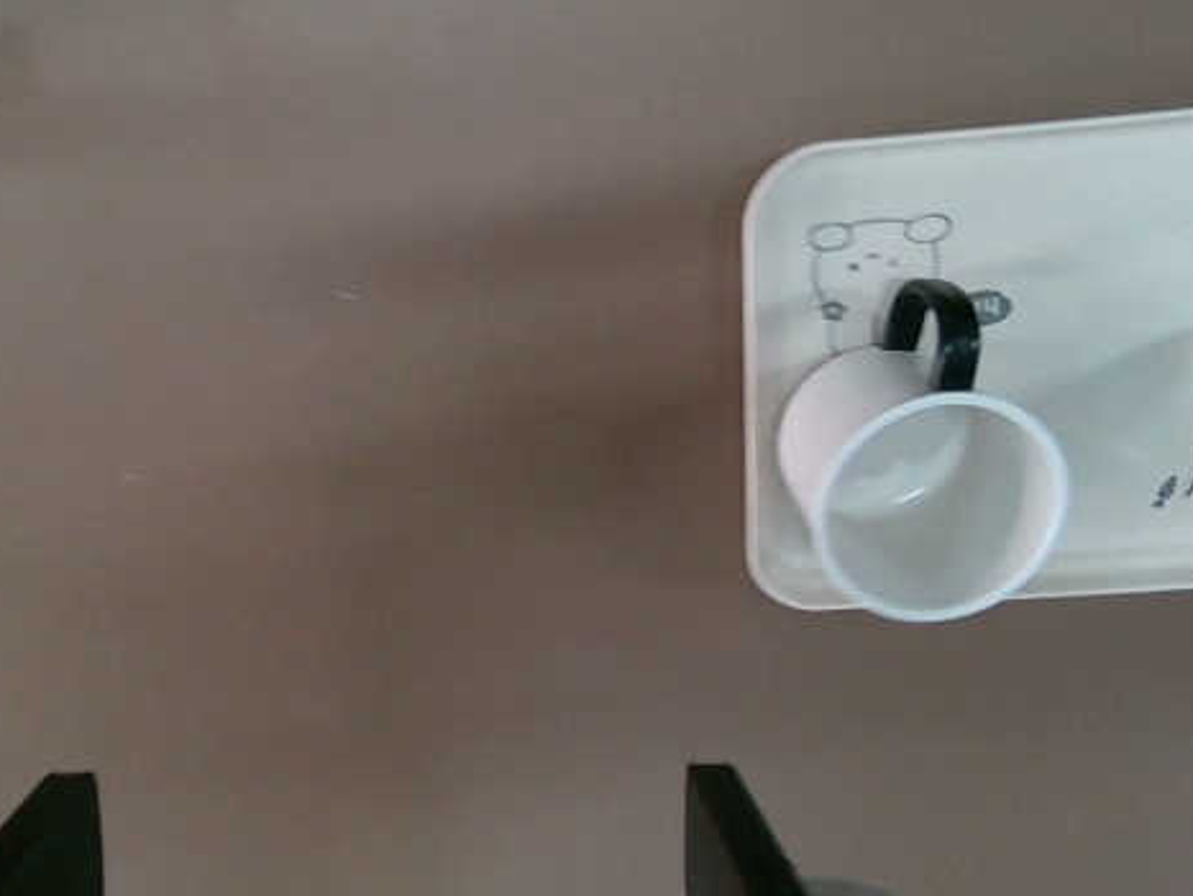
> Would turning the camera left swing it toward or away from the cup?
Away from.
> Would someone who claims the cup lies left of the image centre be mistaken?
Yes.
